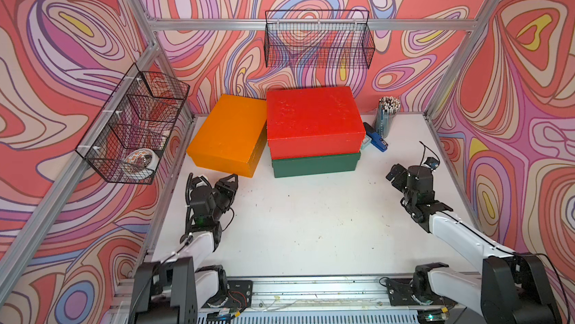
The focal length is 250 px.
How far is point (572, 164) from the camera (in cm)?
60.3
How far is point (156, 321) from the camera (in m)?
0.404
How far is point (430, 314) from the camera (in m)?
0.728
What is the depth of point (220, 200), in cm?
76.4
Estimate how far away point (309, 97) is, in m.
0.960
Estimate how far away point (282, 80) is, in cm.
112.6
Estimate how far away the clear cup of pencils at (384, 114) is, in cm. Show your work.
Physical span ≈ 16.9 cm
Edges: (377, 132), (392, 96)
Span in pixels = sqrt((392 - 377)^2 + (132 - 96)^2) = 39 px
Distance = focal length * physical span / span in pixels = 250 * 16.9 / 39 = 108.3 cm
